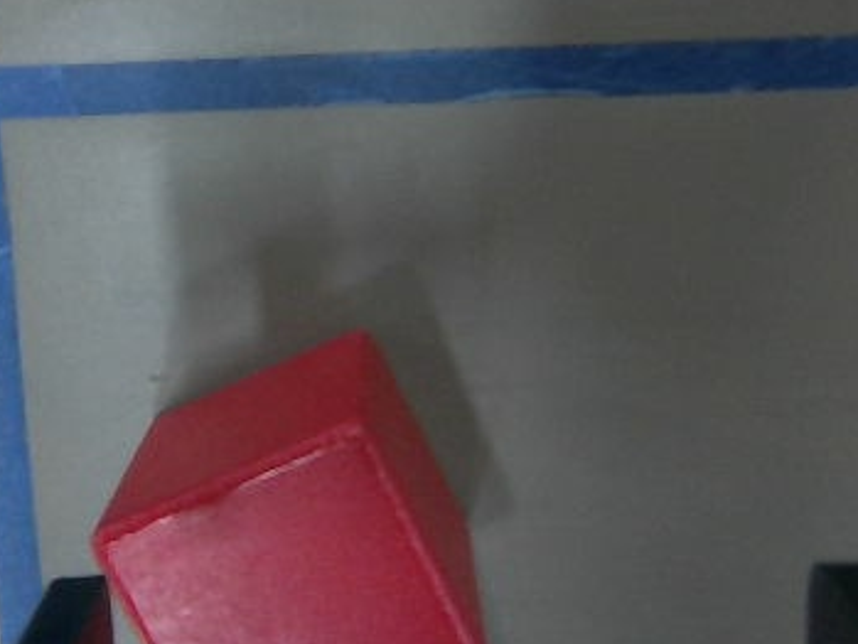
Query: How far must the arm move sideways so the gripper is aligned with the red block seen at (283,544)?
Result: 2.5 centimetres to the left.
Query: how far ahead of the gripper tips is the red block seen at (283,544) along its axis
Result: 1.7 centimetres.
